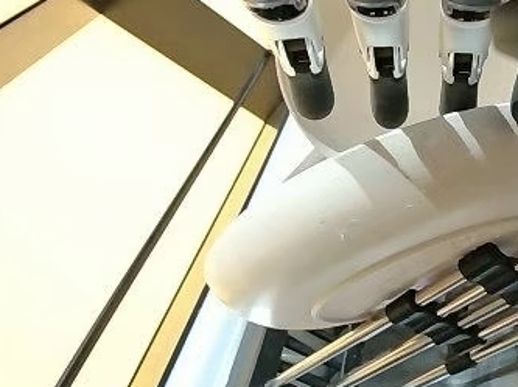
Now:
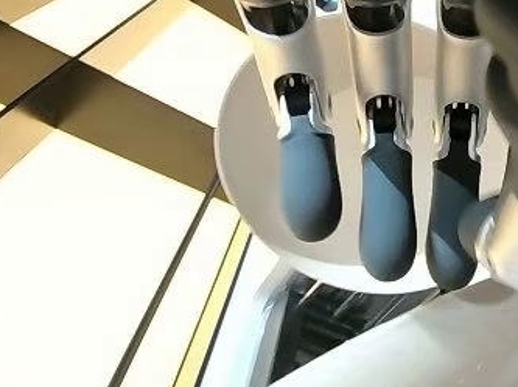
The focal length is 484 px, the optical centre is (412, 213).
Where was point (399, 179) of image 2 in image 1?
moved
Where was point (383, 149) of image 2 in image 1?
moved
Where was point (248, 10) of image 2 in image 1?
on the gripper
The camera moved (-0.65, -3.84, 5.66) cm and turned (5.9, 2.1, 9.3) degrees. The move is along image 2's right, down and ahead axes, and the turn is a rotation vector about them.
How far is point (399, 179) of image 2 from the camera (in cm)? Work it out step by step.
Same point in image 1: it moved, so can't triangulate
Estimated depth ≈ 14.8 cm
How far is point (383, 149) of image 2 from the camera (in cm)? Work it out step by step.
Same point in image 1: it moved, so can't triangulate
Estimated depth ≈ 14.7 cm
